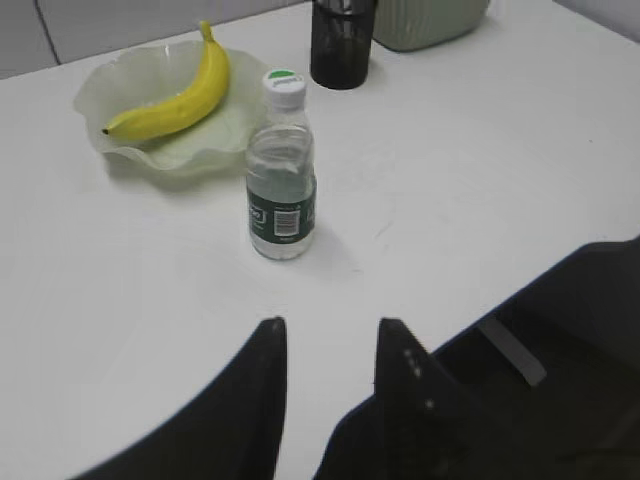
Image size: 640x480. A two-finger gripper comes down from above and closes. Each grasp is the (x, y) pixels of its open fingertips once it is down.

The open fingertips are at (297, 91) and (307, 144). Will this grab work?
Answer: Yes

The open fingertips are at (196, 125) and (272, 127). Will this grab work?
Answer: No

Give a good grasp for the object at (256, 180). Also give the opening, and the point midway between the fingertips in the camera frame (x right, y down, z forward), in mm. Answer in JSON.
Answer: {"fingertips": [[247, 123], [320, 125]], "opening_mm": 53, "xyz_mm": [-26, -71, 358]}

